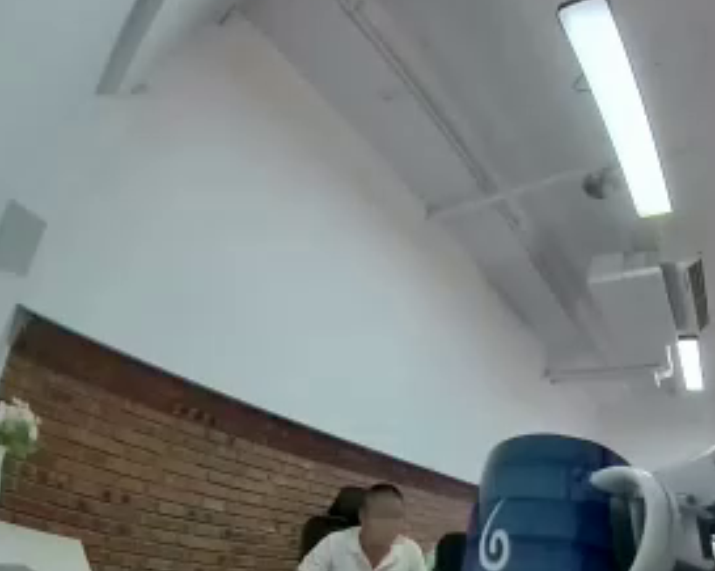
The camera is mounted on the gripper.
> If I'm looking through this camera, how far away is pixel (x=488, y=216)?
2562 mm.
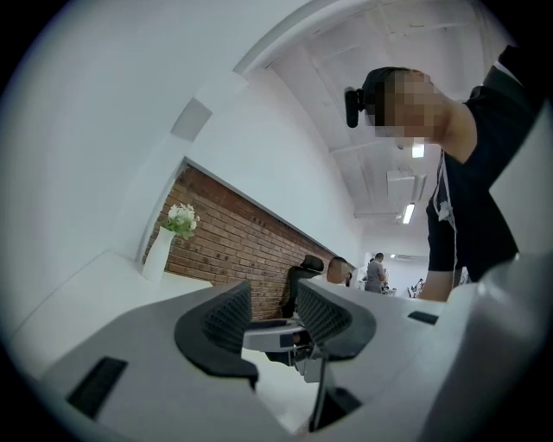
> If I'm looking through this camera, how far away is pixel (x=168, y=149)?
513 mm.
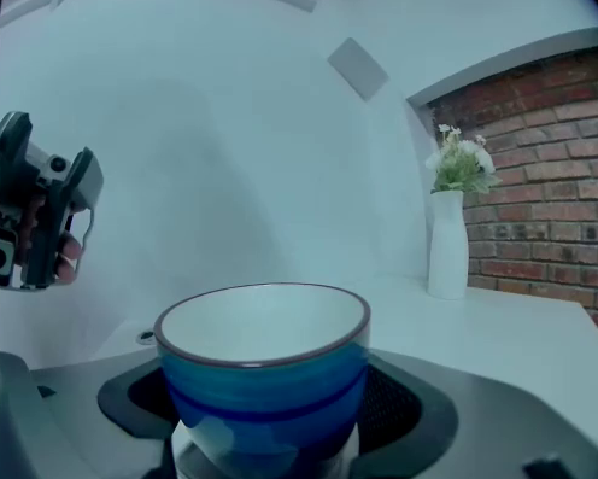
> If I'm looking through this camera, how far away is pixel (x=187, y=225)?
344 mm.
